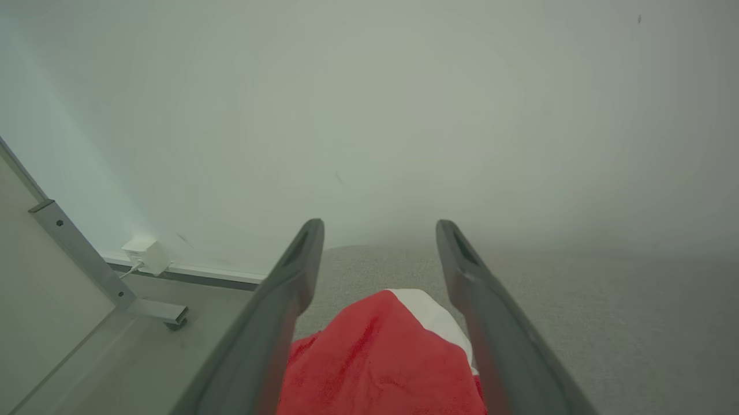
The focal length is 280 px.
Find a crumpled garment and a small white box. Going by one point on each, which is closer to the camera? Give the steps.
Crumpled garment: at (381, 357), depth ~ 20.6 cm
Small white box: at (145, 253), depth ~ 68.0 cm
Depths: 20.6 < 68.0
Closer to the camera: crumpled garment
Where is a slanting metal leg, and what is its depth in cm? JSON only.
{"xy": [81, 253], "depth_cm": 58.5}
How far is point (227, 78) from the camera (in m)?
0.428
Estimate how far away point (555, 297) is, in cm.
26.7
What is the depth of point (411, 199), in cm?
47.5
